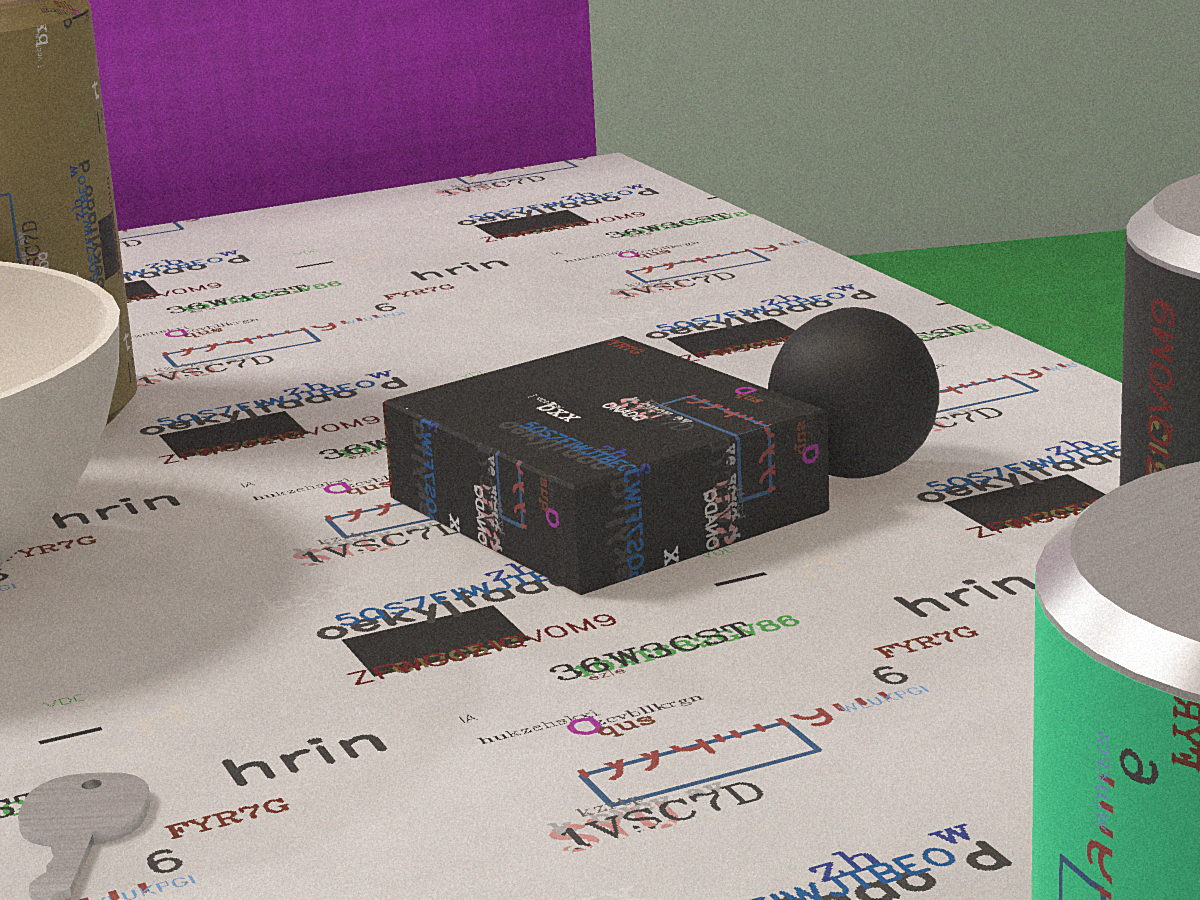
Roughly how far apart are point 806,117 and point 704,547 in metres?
3.491

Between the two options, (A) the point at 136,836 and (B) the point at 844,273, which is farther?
(B) the point at 844,273

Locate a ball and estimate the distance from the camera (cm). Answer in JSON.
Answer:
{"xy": [862, 387], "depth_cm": 59.5}

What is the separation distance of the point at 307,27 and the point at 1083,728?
0.712 m

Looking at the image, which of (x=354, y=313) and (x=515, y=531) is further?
(x=354, y=313)

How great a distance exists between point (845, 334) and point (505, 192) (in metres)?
0.332

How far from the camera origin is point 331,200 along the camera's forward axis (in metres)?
0.913

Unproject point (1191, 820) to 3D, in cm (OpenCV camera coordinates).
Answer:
(6.5, 4.1, 27.0)

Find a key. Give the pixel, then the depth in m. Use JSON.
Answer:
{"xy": [79, 823], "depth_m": 0.465}

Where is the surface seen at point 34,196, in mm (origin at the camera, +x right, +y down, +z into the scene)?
(-148, -67, 646)

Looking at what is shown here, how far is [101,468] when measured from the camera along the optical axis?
0.656 m

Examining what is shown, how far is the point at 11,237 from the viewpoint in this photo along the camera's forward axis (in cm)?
64.6

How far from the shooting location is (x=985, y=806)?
46.0 cm

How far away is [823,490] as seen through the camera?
0.597 meters

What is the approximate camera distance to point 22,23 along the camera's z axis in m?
0.633

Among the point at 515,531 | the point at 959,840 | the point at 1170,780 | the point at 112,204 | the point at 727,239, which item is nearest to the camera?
the point at 1170,780

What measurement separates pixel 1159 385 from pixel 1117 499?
0.080m

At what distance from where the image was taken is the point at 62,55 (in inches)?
25.33

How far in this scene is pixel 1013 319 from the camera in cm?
373.0
